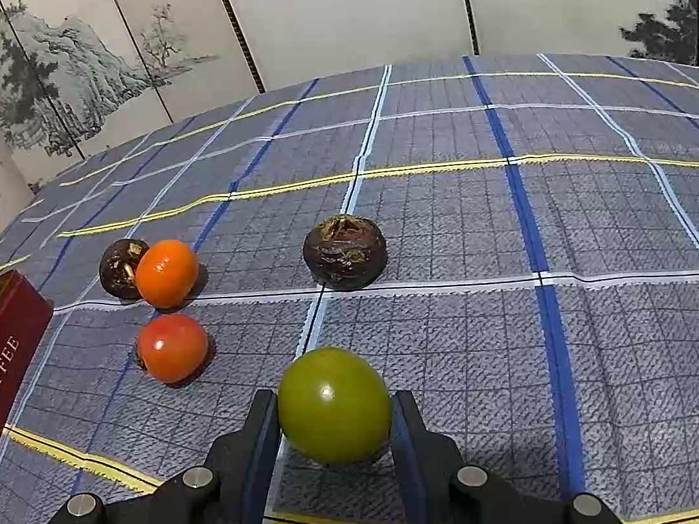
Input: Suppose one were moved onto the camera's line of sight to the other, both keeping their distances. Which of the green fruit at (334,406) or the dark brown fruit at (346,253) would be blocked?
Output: the dark brown fruit
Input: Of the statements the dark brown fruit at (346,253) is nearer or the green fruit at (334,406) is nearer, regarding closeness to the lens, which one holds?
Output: the green fruit is nearer
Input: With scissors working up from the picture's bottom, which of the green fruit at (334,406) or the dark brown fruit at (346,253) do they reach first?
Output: the green fruit
